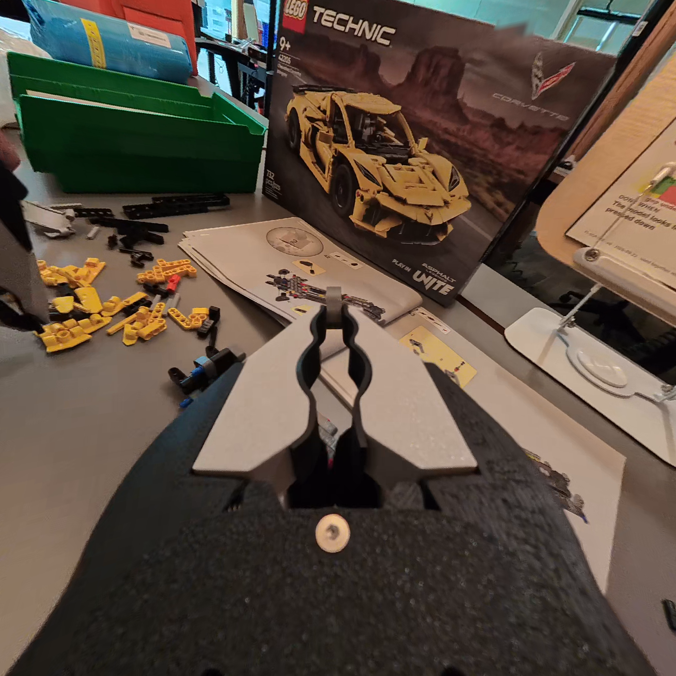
Query: So how much further back is point <341, 10> than point <69, 460>, then in meters? Round it.
Result: 0.15m
Query: Looking at this photo, what's the depth of point <236, 54> in meters? Round it.
Result: 1.21m
Query: What depth would a depth sensor at the camera report for point <307, 283> in meters? Round it.
Result: 0.34m
Query: how far away is point <341, 10> from point <340, 313>
Answer in meters. Round it.
Result: 0.41m
